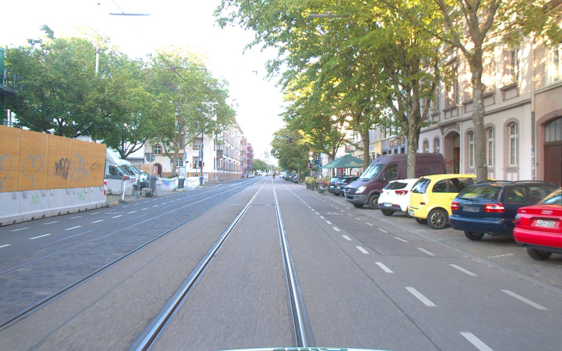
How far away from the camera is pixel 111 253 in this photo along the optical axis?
30.4 feet

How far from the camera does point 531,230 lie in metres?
8.49

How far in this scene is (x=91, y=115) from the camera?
2928cm

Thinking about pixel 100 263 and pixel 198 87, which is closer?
pixel 100 263

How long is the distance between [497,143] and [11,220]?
809 inches

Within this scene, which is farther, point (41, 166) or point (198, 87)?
point (198, 87)

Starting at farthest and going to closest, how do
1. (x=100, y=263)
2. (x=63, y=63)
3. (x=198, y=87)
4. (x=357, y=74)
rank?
(x=198, y=87)
(x=63, y=63)
(x=357, y=74)
(x=100, y=263)

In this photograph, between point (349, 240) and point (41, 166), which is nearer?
point (349, 240)

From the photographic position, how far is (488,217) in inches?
425

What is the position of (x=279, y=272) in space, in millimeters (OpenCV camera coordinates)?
(-104, 1493, 7438)

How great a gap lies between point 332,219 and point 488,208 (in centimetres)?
716

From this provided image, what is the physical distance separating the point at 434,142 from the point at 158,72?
48.2 metres

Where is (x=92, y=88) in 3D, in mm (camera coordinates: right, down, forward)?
(-12571, -5216, 30737)

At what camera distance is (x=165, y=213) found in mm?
18926

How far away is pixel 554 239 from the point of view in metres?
8.08

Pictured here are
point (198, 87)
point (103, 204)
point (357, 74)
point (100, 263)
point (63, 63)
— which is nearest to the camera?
point (100, 263)

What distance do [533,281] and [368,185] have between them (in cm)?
1523

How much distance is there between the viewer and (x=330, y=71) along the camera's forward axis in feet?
82.3

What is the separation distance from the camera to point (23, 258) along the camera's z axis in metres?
8.70

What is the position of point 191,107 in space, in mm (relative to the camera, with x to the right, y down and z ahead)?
(-13957, -9197, 69944)

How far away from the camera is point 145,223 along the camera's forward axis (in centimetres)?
1524

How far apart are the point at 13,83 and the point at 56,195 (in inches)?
594

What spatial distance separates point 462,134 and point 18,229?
21.9 m
